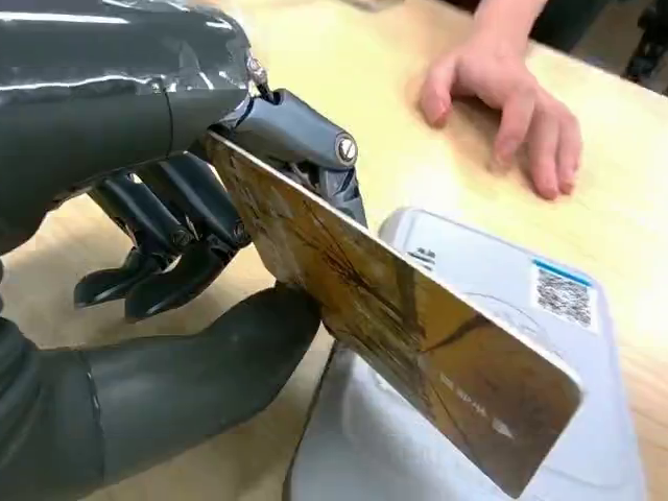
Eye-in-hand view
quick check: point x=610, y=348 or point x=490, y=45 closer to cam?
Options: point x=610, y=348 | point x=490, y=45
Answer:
point x=610, y=348
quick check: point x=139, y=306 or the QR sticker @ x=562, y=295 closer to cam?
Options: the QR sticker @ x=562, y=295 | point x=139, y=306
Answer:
point x=139, y=306
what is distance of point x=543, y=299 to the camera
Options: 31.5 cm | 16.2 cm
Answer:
16.2 cm
